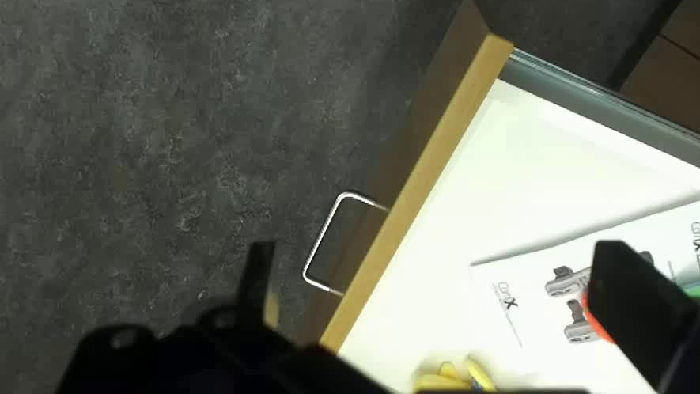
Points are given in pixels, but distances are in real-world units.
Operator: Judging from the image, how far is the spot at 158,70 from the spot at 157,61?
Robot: 2.2 centimetres
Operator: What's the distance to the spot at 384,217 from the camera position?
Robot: That's 43.6 centimetres.
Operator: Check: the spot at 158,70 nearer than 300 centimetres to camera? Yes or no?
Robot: Yes.
